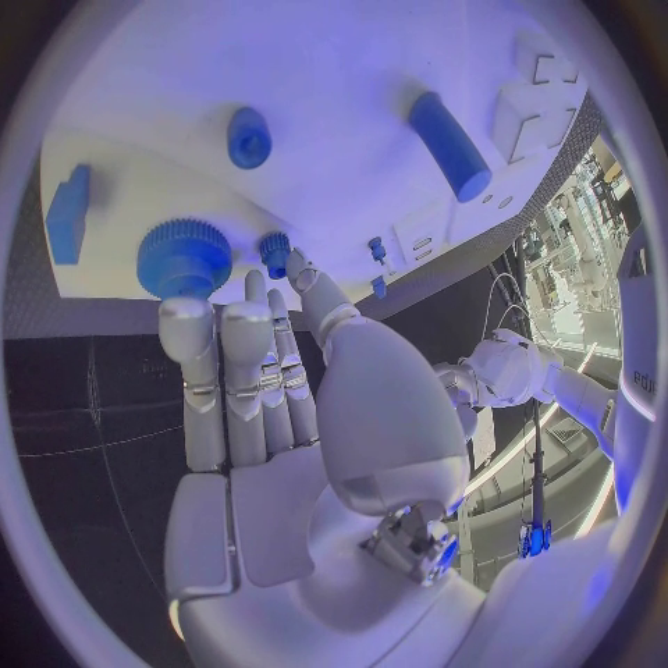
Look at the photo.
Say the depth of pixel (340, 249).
6.3 inches.

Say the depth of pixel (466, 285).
24.4 inches.

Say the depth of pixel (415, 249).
7.5 inches.

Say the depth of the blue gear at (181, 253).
3.0 inches.

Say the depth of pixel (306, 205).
3.9 inches.

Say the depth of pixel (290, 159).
2.6 inches.

